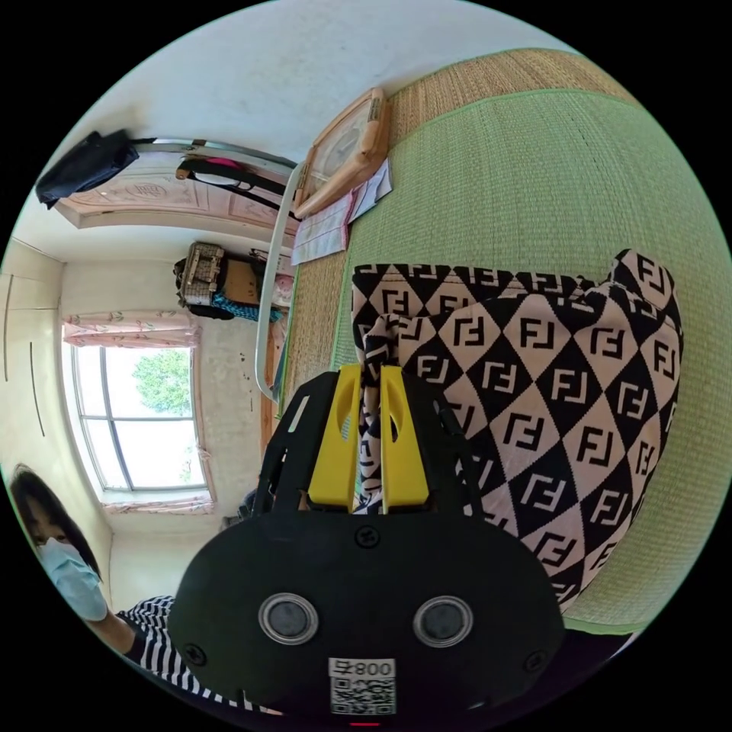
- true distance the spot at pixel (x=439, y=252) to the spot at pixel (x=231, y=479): 3.70 m
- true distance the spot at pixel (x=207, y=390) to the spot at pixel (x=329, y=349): 2.71 m
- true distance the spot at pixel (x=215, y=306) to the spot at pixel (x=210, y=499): 2.85 m
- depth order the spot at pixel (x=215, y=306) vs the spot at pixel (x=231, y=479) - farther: the spot at pixel (x=231, y=479)
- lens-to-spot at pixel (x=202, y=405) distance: 2.28 m
